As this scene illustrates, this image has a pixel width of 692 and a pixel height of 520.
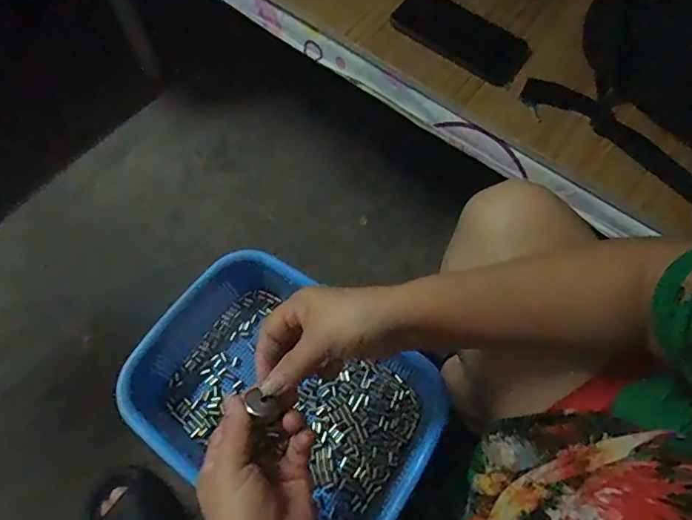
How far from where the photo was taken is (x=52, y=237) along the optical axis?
36.25 inches

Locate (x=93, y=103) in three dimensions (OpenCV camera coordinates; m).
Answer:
(-0.478, -0.299, 0.943)

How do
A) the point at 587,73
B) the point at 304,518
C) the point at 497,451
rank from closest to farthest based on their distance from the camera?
the point at 304,518
the point at 497,451
the point at 587,73

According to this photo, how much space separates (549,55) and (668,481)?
0.526m

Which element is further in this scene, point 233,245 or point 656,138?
point 233,245

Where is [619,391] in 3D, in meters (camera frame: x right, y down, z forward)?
(0.237, 0.113, 0.420)

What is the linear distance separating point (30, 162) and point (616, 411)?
39.91 inches

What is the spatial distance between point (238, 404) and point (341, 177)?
582 millimetres

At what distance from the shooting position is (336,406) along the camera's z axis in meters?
0.539

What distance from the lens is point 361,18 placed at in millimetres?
613

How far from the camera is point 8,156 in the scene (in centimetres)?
91.5

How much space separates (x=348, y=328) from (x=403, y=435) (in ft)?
0.700

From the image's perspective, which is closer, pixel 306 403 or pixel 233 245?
pixel 306 403

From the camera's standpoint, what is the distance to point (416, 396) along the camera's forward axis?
53.7cm

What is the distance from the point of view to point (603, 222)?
20.18 inches

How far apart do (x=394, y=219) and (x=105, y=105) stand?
596mm

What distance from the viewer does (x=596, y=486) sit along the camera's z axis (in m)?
0.313

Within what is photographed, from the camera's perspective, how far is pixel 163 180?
993 mm

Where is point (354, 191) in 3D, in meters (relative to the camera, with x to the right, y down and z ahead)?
(0.017, -0.128, 0.895)

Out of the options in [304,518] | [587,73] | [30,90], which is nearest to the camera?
[304,518]

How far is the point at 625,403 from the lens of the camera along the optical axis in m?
0.418

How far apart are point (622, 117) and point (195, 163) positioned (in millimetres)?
787

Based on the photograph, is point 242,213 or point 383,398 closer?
point 383,398
